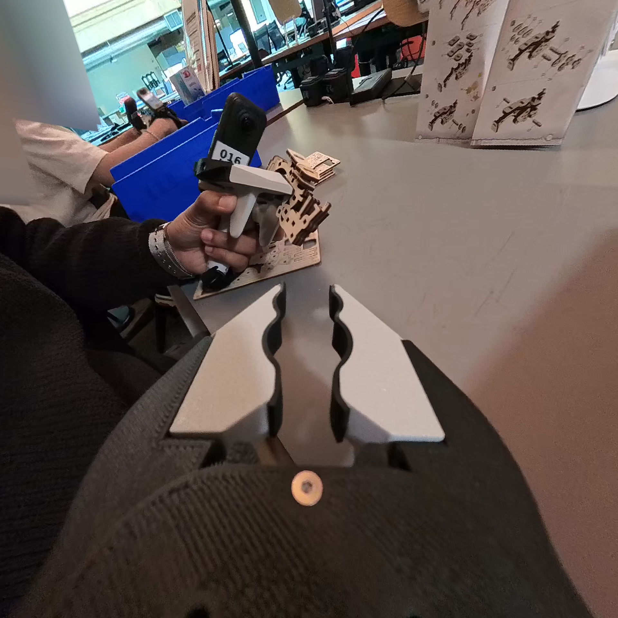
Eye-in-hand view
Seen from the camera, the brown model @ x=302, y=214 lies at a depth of eighteen centimetres.
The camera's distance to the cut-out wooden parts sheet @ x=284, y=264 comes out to thirty-one centimetres.
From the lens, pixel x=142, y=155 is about fifty-nine centimetres away.
